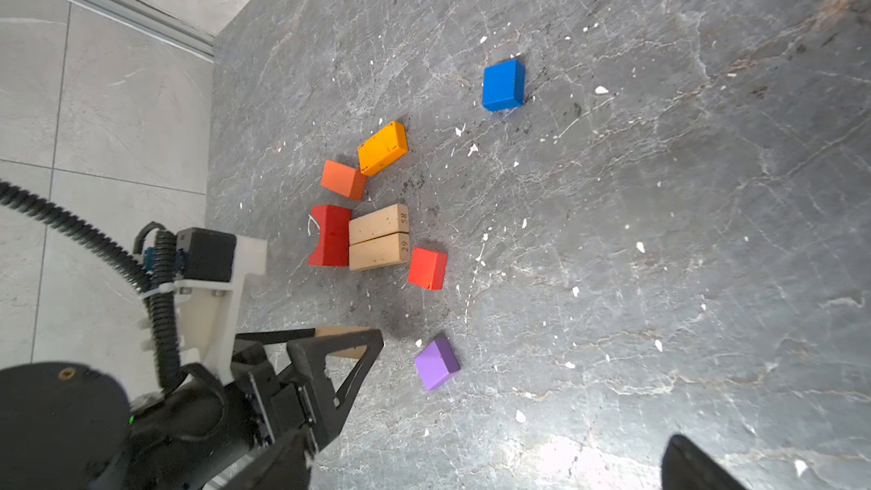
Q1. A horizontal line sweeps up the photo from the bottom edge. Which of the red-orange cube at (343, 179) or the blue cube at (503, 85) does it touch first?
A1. the red-orange cube

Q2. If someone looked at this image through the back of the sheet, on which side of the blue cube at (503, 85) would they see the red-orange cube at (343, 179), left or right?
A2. right

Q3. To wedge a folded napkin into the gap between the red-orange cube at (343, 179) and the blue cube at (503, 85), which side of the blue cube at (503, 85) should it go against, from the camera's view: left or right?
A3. left

